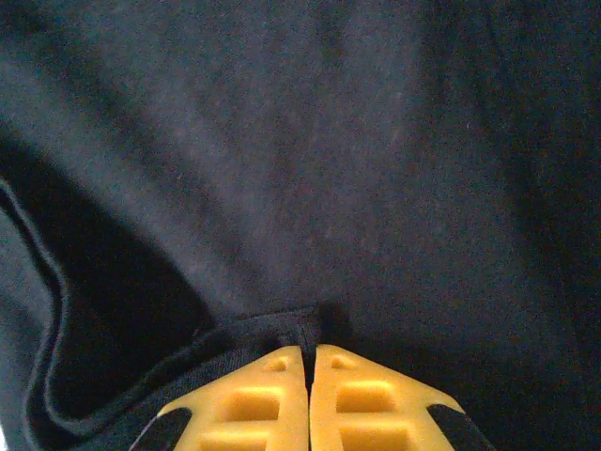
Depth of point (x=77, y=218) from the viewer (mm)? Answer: Depth: 105 millimeters.
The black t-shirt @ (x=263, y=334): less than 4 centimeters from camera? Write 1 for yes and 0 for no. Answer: 0
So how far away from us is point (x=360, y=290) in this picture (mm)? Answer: 101 millimeters, roughly.
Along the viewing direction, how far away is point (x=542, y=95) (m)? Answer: 0.102 meters.
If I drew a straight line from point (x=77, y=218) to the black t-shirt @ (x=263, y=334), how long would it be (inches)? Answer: 2.5 inches or so.
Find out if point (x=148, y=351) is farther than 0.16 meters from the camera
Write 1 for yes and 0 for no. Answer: 0
